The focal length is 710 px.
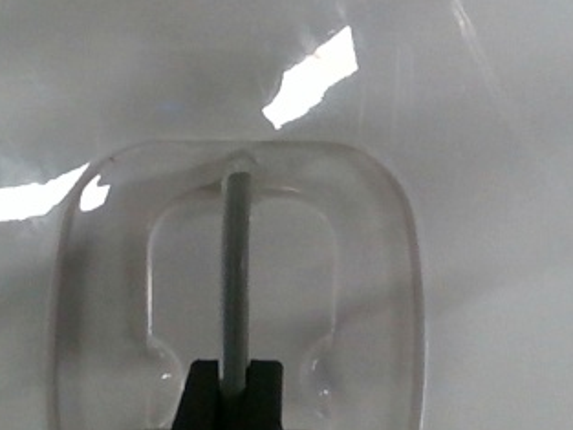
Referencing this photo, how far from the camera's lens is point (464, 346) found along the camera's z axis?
0.662 feet

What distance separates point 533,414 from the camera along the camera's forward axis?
0.665 ft

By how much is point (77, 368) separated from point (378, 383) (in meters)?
0.083

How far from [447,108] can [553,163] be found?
0.033m

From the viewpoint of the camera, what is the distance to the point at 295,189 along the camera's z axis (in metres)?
0.198

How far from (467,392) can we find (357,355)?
0.032 metres

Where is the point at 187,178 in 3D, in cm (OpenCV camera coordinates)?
(-2.7, -1.0, 19.3)

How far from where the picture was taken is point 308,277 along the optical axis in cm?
20.3

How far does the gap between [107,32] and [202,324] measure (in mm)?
83

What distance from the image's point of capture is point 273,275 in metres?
0.201

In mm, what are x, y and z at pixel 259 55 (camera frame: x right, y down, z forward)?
(-7, -42, 184)

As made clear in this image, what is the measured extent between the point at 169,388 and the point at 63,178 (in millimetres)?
65

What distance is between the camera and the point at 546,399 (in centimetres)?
20.2

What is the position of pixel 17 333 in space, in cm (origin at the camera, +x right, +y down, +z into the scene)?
(-7.2, 3.1, 19.3)

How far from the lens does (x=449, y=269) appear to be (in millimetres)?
199

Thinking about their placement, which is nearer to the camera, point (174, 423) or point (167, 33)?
point (174, 423)

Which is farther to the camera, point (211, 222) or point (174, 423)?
point (211, 222)

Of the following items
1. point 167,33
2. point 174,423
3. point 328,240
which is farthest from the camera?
point 328,240

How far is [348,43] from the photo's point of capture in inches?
7.29

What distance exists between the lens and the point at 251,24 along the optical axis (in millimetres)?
182

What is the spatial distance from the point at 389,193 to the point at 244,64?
5.3 centimetres

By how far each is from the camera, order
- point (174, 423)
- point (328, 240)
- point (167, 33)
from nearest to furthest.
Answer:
point (174, 423), point (167, 33), point (328, 240)

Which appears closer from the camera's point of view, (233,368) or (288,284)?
(233,368)
